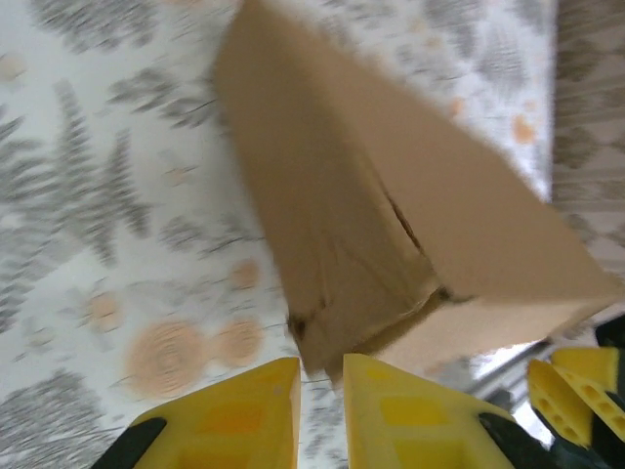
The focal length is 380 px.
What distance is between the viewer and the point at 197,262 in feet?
0.646

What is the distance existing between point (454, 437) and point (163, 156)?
17.0 cm

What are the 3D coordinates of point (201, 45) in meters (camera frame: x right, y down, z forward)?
(-0.059, -0.097, 0.194)

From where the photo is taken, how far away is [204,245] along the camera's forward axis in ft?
0.654

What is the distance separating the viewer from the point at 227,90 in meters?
0.187

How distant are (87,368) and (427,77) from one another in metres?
0.335

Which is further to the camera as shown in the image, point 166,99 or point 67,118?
point 166,99

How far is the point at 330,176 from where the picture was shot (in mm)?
135

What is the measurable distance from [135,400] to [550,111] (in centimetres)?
66.9

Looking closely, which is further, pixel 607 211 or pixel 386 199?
pixel 607 211

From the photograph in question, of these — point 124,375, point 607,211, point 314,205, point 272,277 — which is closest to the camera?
point 314,205

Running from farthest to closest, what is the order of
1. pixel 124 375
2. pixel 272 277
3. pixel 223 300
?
pixel 272 277, pixel 223 300, pixel 124 375

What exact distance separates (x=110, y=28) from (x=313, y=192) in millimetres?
119

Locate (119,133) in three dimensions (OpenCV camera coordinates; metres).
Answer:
(-0.088, -0.046, 0.169)

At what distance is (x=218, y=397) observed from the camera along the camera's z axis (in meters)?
0.074

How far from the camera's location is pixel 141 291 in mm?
178

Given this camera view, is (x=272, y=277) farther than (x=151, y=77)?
Yes

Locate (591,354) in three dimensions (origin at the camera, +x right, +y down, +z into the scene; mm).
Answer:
(189, 81, 258)

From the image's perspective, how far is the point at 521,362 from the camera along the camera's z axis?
54.3 cm

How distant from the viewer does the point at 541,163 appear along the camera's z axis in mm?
568

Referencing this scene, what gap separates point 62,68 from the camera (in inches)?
6.04

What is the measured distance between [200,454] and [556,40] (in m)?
0.799
